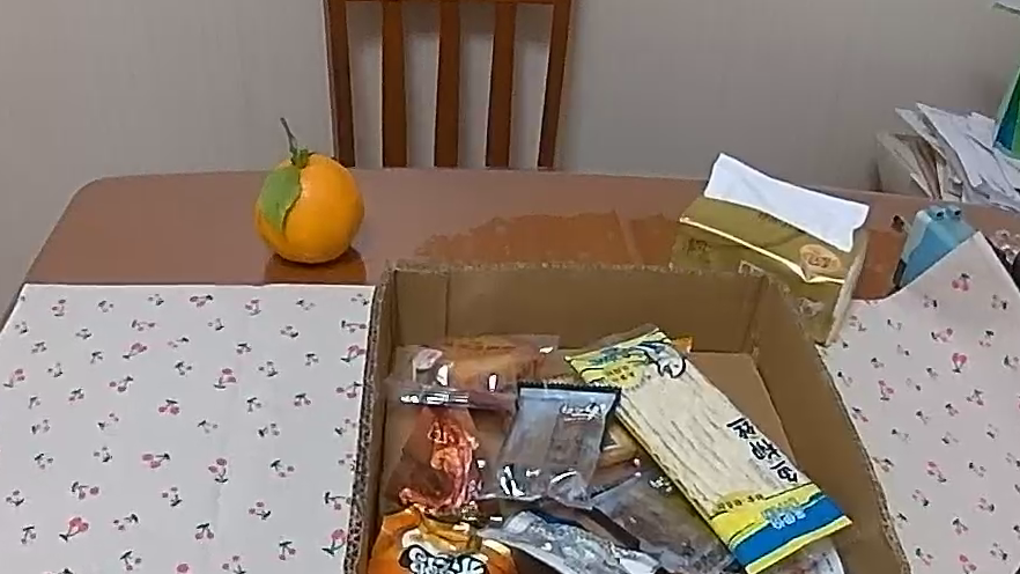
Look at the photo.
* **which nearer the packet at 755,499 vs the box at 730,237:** the packet
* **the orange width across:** 8 centimeters
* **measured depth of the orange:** 61 centimeters
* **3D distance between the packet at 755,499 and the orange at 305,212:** 37 centimeters
